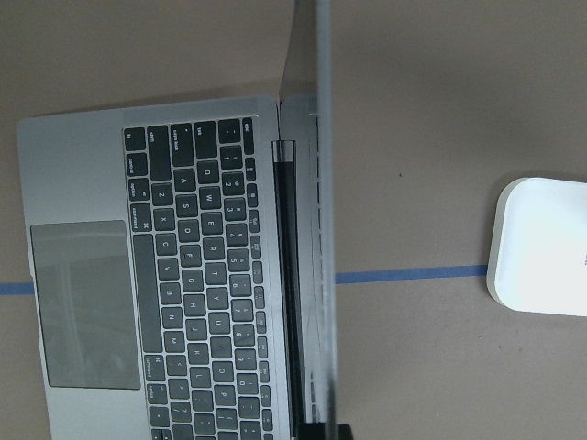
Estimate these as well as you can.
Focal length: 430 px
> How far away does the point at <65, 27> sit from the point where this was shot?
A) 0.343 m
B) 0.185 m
A
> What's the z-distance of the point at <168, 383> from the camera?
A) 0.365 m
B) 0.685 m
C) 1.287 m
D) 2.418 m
A
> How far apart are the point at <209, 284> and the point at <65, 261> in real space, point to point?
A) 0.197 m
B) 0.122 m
B
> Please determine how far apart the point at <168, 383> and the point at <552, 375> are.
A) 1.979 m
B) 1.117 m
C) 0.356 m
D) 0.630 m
C
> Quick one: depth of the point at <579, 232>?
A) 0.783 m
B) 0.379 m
B
